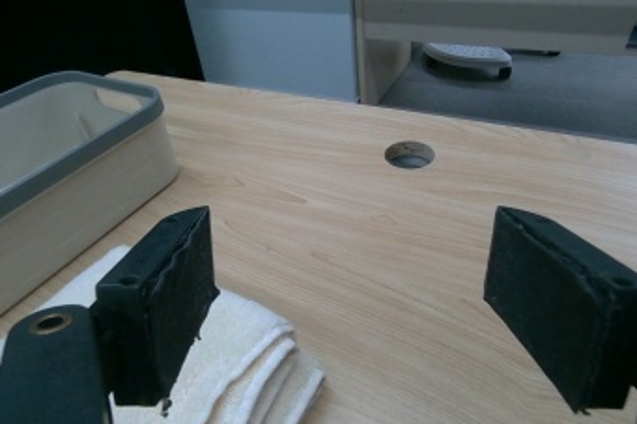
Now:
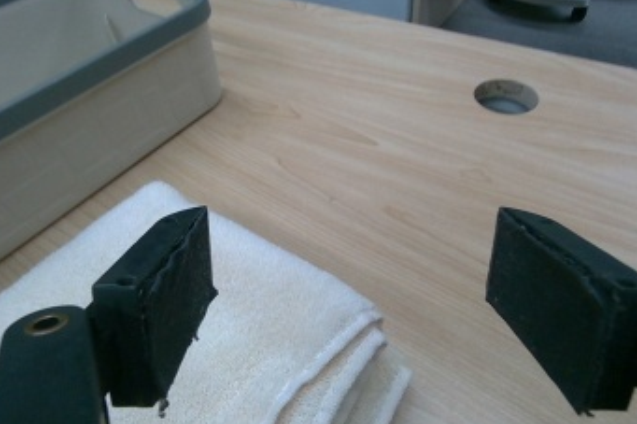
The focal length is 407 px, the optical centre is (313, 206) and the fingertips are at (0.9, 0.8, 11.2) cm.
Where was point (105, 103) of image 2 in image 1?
[78, 187]
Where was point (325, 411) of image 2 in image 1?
[248, 400]
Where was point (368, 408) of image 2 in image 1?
[287, 400]
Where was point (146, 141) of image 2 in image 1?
[113, 214]
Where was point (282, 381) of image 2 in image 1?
[216, 382]
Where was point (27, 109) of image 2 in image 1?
[14, 197]
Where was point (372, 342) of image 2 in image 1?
[284, 347]
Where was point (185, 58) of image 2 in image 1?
[144, 146]
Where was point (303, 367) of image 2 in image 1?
[232, 369]
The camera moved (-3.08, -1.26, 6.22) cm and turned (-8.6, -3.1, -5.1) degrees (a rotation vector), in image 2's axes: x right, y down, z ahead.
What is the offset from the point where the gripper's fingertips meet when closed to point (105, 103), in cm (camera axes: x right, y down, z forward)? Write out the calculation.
Same point in image 1: (78, 187)
Lens distortion: small
Corrected for the turn = (78, 187) rotated by (8.6, 3.1, 5.1) degrees = (107, 107)
Disparity in y = 107 - 103 = 4 px, too small to triangulate
Depth by eye ≈ 26.1 cm
Right of the camera ≈ -13.5 cm
Down from the camera ≈ -6.7 cm
Offset = (right, down, depth) - fingertips = (-13.5, -6.7, 26.1) - (0.9, 0.8, 11.2) = (-14.4, -7.5, 14.9) cm
Between the fingers? no
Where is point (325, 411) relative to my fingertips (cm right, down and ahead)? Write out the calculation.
Same point in image 1: (248, 400)
Lens distortion: small
Corrected for the turn = (248, 400) rotated by (8.6, 3.1, 5.1) degrees = (260, 323)
Disparity in y = 323 - 411 = -88 px
Pixels from centre = 323 - 206 = 117 px
Depth = (focal length * move down - pixels from centre * move ahead) / disparity = (407 * (-1.26) - 117 * 6.22) / (-88) = (-512.82 - 727.74) / (-88) = -1240.56 / (-88) = 14.1 cm
Right of the camera = (x - centre x) * depth / focal length = (325 - 313) * 14.1 / 407 = 0.4 cm
Down from the camera = (y - centre y) * depth / focal length = (411 - 206) * 14.1 / 407 = 7.1 cm
Offset = (right, down, depth) - fingertips = (0.4, 7.1, 14.1) - (0.9, 0.8, 11.2) = (-0.5, 6.3, 2.9) cm
Between the fingers? no
